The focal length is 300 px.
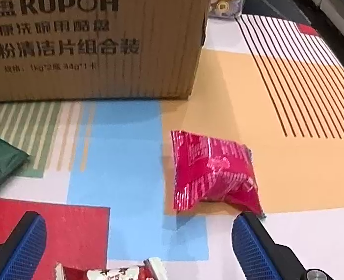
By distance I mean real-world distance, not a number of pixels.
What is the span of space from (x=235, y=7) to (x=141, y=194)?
0.924 ft

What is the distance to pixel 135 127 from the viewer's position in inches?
9.16

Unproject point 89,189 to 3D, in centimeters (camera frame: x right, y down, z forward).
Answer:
(-5.4, 3.3, 19.4)

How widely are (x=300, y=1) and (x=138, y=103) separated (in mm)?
1574

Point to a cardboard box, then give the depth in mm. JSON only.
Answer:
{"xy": [61, 5], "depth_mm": 170}

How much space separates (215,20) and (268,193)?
244 mm

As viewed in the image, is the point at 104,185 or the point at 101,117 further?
the point at 101,117

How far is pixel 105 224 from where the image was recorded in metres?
0.18

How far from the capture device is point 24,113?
22.8cm

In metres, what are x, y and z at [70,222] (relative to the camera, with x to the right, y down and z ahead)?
(-0.063, 0.052, 0.177)

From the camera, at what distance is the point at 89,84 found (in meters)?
0.23

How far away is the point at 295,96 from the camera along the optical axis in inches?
11.29

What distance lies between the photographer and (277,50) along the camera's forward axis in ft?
1.11

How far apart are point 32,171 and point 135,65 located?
108mm

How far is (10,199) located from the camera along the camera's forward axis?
0.588 feet

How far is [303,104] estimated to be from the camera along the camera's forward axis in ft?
0.92

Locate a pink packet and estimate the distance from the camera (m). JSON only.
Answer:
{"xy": [211, 172], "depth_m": 0.174}

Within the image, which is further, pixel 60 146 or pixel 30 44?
pixel 60 146

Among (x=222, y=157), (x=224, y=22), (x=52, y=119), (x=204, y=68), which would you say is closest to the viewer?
(x=222, y=157)
